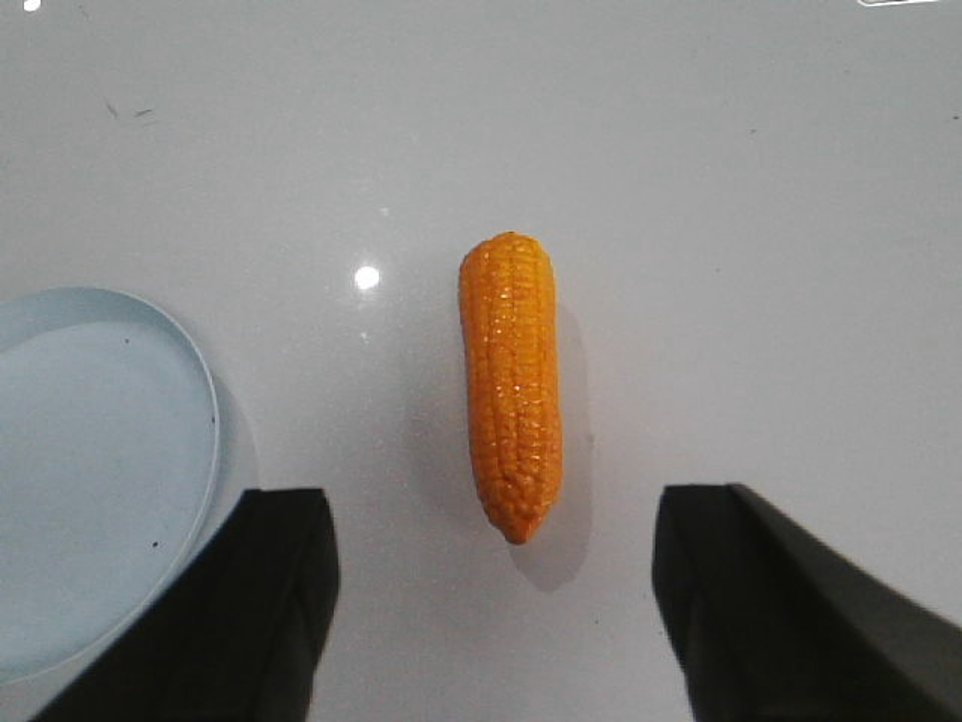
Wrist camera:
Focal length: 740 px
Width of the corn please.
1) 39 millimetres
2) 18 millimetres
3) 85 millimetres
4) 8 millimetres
1
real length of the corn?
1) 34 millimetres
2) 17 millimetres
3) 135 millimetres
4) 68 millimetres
3
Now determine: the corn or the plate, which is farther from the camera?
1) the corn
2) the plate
2
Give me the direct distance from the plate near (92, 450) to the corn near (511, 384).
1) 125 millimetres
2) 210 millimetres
2
